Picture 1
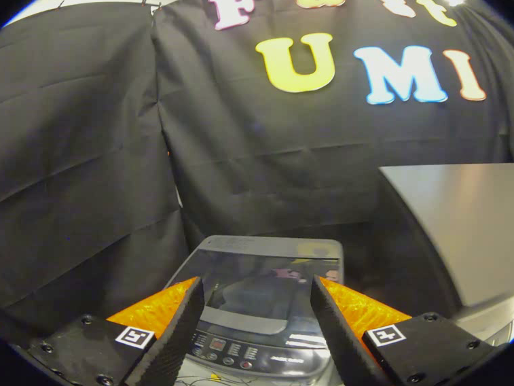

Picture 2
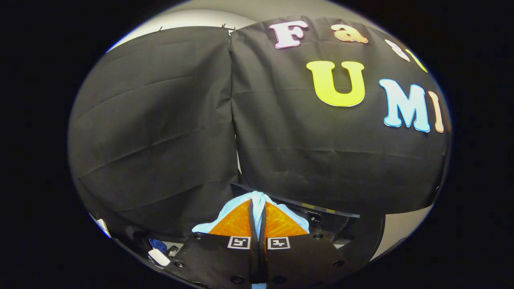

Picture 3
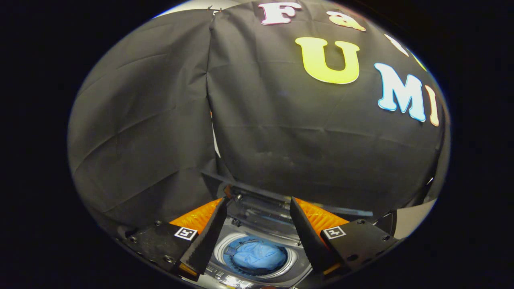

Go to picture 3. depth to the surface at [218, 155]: 28.6 inches
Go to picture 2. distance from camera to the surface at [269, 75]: 24.8 inches
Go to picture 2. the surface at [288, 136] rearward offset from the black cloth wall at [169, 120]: 7.4 inches
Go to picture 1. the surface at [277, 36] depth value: 27.1 inches
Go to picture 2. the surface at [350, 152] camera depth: 22.7 inches
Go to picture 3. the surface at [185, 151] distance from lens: 22.6 inches
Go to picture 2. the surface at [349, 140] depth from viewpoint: 22.4 inches
